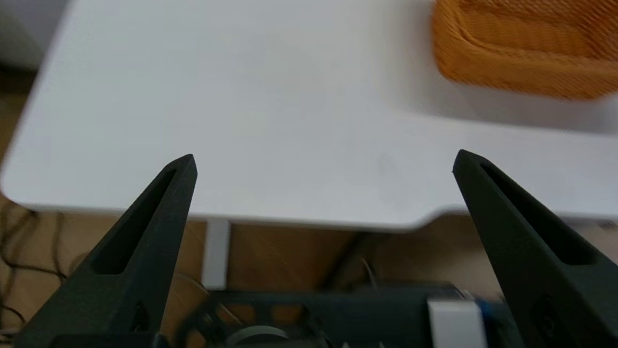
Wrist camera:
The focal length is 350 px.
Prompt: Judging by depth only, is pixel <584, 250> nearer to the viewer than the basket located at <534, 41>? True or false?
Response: true

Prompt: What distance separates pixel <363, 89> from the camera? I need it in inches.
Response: 16.4 in

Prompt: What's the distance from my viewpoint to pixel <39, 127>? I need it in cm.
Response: 33.1 cm

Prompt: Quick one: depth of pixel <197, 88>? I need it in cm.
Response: 38.1 cm

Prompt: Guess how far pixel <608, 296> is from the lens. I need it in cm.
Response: 6.8 cm

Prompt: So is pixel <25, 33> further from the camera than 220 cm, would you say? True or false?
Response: false

